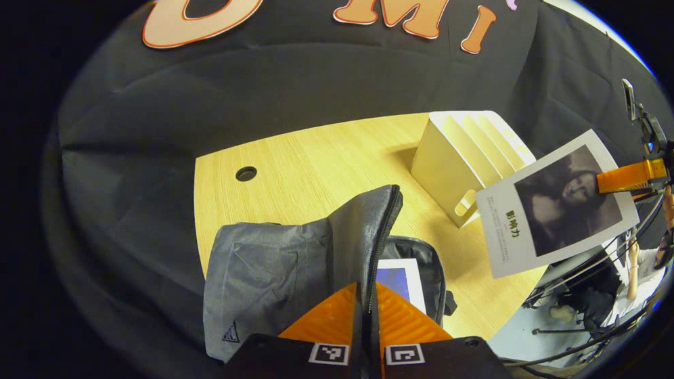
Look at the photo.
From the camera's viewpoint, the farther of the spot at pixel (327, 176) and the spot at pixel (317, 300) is the spot at pixel (327, 176).
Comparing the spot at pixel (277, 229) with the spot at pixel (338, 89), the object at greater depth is the spot at pixel (338, 89).
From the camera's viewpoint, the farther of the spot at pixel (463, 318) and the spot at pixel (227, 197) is the spot at pixel (227, 197).
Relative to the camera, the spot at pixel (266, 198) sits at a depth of 19.1 inches.
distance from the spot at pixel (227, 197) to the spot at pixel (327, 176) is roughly 10.2 inches
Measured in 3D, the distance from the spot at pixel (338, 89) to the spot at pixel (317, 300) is 24.7 inches.
